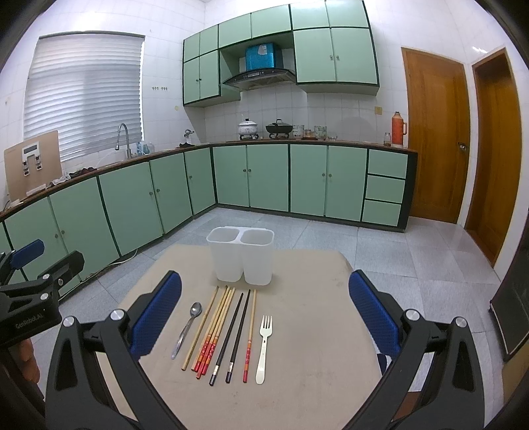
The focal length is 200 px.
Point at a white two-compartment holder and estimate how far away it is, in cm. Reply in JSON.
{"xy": [239, 250], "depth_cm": 44.0}
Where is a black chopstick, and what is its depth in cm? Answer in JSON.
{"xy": [219, 360], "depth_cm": 28.0}
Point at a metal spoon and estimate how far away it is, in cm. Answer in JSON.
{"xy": [195, 311], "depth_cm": 38.8}
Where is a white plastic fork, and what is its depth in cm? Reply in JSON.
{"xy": [265, 330], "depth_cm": 34.8}
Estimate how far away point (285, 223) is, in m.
1.95
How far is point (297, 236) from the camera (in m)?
1.71
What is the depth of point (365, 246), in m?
1.48
